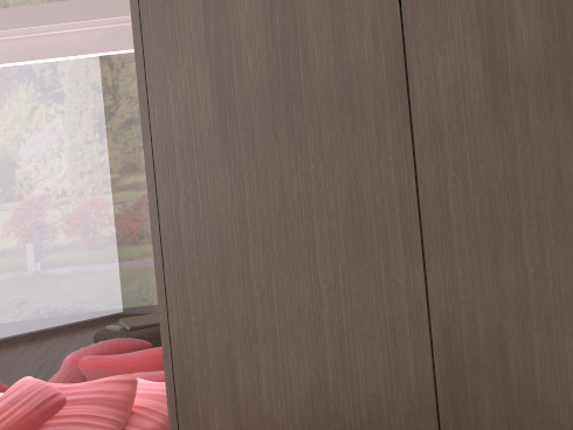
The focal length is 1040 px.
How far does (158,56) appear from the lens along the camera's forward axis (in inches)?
107

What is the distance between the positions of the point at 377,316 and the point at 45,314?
1.36 m

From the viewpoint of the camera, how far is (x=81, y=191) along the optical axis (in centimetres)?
349

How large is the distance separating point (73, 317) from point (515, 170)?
164cm

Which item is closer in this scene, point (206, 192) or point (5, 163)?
point (206, 192)

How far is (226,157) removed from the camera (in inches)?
106

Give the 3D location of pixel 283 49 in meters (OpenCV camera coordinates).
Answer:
(-0.01, -0.43, 2.67)

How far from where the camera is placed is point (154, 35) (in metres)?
2.71

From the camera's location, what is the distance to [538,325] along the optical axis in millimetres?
2623

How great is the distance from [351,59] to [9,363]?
5.55ft

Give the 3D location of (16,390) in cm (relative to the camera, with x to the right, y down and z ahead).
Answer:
(-80, 52, 309)

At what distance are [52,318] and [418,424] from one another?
1.43 metres

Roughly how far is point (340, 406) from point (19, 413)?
3.11 feet

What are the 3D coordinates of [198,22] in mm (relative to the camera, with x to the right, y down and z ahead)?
(-231, -503, 2700)

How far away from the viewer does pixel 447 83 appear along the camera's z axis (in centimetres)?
263

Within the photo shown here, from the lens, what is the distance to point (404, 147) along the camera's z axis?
265 centimetres

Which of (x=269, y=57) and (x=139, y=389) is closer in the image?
(x=269, y=57)

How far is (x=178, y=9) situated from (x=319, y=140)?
0.51 m

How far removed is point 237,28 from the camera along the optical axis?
269cm

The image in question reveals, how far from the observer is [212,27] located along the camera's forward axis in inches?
106

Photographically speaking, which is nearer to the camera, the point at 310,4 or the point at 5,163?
the point at 310,4
